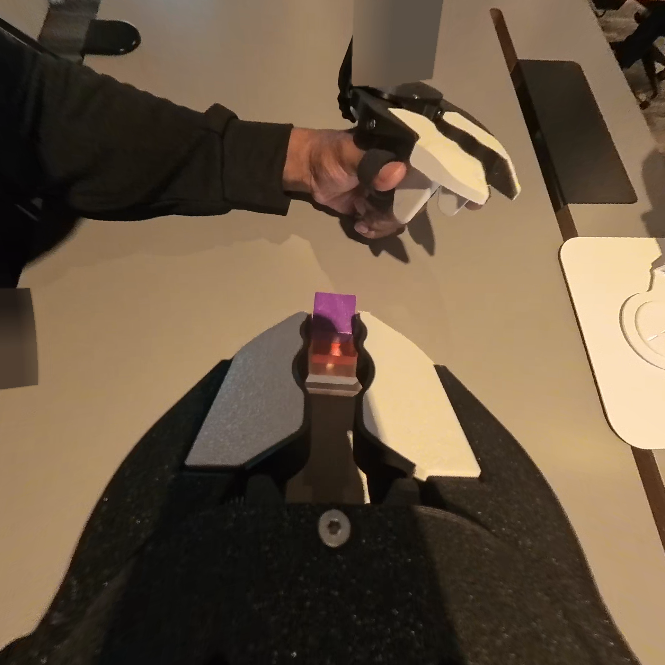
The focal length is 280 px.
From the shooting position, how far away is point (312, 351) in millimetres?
141

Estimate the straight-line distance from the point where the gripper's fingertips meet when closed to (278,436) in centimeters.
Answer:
8.4

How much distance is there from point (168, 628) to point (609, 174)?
552 millimetres

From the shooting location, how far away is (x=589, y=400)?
272 millimetres

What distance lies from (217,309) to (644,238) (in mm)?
490

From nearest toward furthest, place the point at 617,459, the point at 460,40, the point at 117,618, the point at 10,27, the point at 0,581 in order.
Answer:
the point at 117,618 → the point at 0,581 → the point at 617,459 → the point at 10,27 → the point at 460,40

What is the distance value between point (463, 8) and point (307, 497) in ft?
2.35

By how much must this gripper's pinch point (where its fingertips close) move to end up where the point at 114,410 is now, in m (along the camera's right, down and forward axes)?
(-0.192, 0.079, 0.103)

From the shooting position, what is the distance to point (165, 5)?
403 mm

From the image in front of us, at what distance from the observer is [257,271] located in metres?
0.29

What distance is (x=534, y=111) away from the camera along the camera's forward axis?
0.39m

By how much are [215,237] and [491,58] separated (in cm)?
48.0

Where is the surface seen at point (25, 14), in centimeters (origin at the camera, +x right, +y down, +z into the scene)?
(-175.4, -181.7, 159.5)

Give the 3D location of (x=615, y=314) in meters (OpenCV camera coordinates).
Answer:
(0.302, -0.019, 0.297)

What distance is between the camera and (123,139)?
24.8 centimetres

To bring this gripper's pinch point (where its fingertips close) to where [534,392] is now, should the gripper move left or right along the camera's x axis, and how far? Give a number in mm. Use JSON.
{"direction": "right", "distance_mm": 198}

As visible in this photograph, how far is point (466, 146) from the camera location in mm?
200

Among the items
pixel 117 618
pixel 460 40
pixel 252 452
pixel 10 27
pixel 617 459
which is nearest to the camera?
pixel 117 618

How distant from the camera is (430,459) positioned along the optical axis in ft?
0.21

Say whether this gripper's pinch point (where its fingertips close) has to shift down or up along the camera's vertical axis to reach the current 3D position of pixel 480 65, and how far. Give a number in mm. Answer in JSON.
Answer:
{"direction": "up", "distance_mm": 376}

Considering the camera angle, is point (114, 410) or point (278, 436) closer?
point (278, 436)

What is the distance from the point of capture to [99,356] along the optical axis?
0.26 metres

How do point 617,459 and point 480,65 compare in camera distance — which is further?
point 480,65

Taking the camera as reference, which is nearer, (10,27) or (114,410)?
(114,410)

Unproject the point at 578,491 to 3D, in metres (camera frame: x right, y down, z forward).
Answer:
(0.218, 0.142, 0.248)

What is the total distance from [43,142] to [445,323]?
0.40 metres

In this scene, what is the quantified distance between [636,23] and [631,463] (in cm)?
360.1
